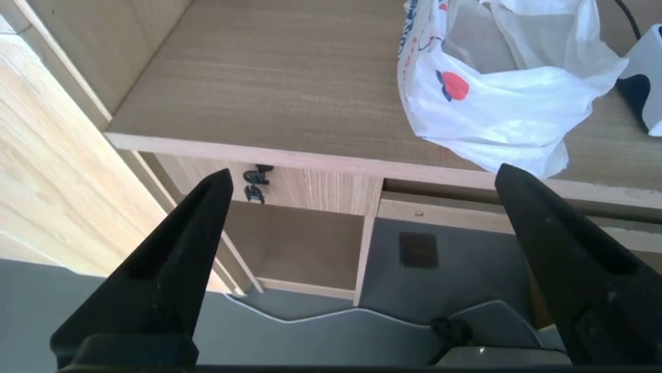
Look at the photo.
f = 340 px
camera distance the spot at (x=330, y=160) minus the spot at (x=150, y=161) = -11 cm.
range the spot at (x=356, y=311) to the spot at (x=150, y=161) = 73 cm.
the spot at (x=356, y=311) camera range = 101 cm.
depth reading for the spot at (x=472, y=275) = 107 cm.
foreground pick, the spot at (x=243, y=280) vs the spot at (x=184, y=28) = The spot at (x=184, y=28).
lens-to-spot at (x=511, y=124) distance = 29 cm.
